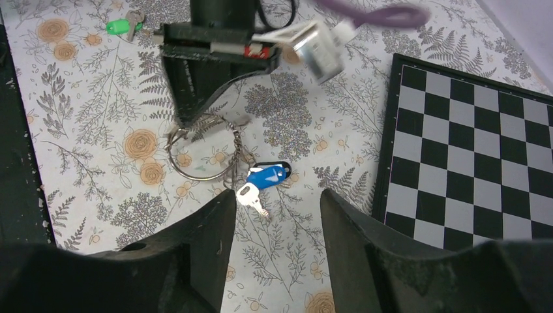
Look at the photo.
If you stuck a marker halfway between the blue key at x=265, y=178 and the green key at x=118, y=27, which side of the marker would the blue key at x=265, y=178 be on, right or left? Answer: right
If the gripper drifted off the green key at x=118, y=27 and ended up over the blue key at x=265, y=178, which way did it drift, left or right? Answer: right
